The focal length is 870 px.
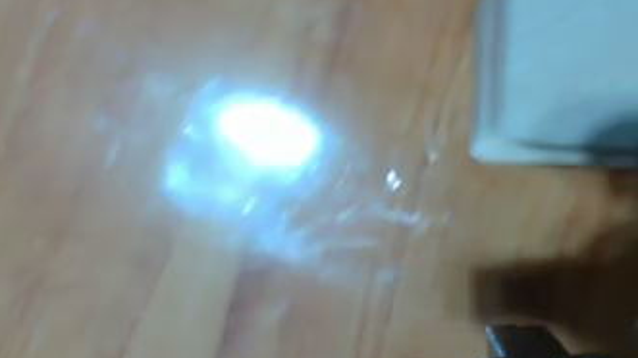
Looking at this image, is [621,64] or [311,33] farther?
[311,33]

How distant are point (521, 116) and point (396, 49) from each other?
24.9 centimetres

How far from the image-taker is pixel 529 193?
0.431 m

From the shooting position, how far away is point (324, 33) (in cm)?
43.9

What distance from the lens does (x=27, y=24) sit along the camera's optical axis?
0.453 meters

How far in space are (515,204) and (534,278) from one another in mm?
38

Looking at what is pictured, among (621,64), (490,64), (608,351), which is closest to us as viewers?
(621,64)

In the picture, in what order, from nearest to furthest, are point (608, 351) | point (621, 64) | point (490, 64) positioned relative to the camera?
point (621, 64), point (490, 64), point (608, 351)

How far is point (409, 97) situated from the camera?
436 millimetres

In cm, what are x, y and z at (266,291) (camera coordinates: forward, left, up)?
(44.4, 2.6, -5.7)

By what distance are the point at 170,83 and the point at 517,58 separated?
0.283m

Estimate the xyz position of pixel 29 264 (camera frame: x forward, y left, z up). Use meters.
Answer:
(0.456, 0.146, -0.043)

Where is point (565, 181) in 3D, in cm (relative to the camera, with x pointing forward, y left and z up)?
(42.9, -12.3, -0.2)

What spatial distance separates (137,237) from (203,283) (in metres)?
0.041

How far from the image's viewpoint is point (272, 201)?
0.443 metres

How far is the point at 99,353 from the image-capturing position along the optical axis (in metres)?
0.453

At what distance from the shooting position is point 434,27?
434mm

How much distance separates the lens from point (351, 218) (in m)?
0.440

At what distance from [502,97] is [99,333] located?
31.6cm

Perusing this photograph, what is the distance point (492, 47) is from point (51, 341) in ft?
1.027

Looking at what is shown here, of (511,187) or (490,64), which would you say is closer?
(490,64)

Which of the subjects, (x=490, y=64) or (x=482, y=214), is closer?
(x=490, y=64)

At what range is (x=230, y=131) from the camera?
0.445 m
